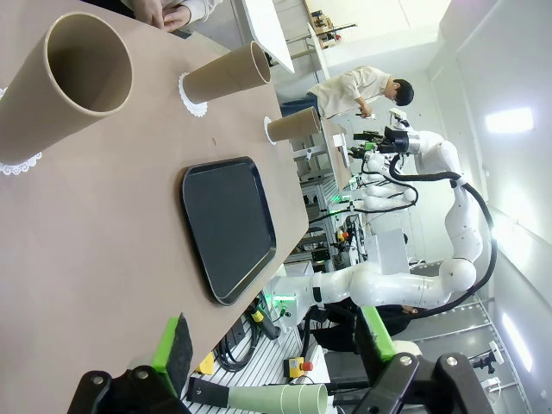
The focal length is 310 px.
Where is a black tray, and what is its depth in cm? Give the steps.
Location: (227, 213)
Edge pixels: (213, 163), (247, 285)
Apparent size = √((247 − 213)² + (285 − 163)²) = 127 px
True size ≈ 26.0 cm
Distance = focal length × true size ÷ apparent size = 310 × 26.0 ÷ 127 = 63.5 cm
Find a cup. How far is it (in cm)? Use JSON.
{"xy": [72, 82], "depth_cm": 22.7}
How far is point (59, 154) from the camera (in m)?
0.29
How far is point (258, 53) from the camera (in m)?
0.55
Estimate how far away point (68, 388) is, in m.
0.24
